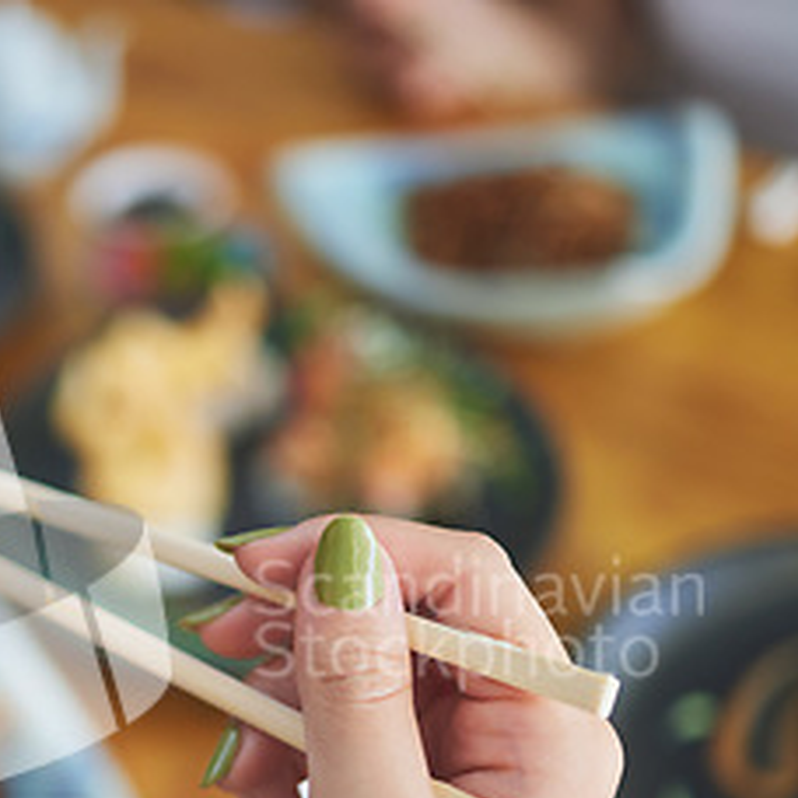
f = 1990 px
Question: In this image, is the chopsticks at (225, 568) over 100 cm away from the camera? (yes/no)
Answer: no

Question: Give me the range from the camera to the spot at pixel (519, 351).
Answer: about 92.9 cm

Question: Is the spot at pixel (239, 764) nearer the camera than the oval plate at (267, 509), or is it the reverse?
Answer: the spot at pixel (239, 764)

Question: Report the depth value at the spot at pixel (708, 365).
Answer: about 90.9 cm

